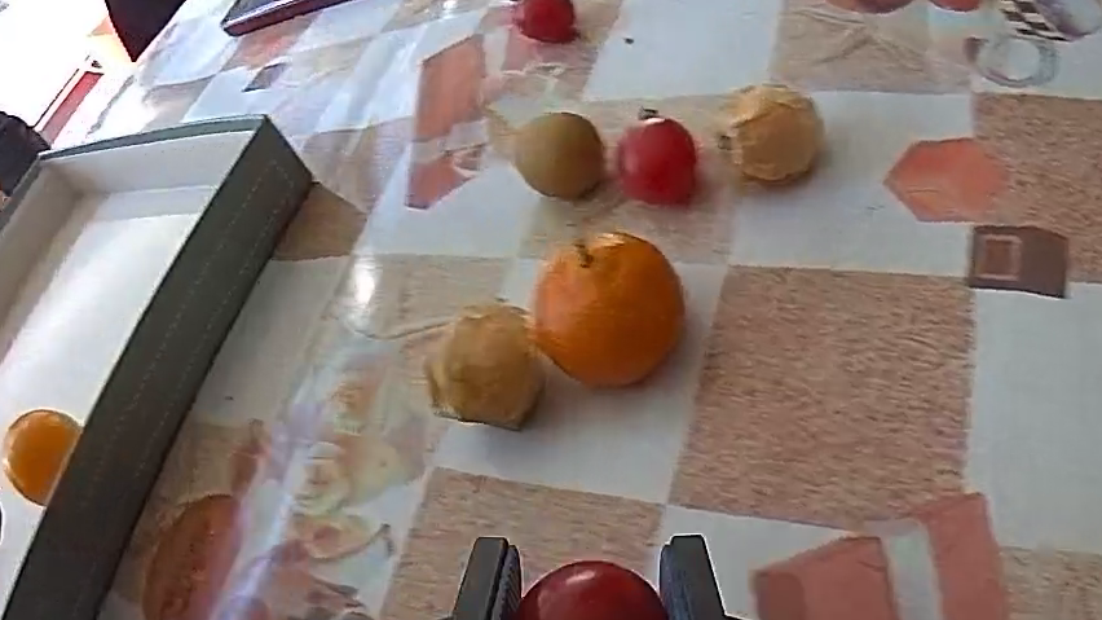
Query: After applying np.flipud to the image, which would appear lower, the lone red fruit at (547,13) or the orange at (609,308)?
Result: the lone red fruit
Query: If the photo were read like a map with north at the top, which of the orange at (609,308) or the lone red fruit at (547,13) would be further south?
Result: the orange
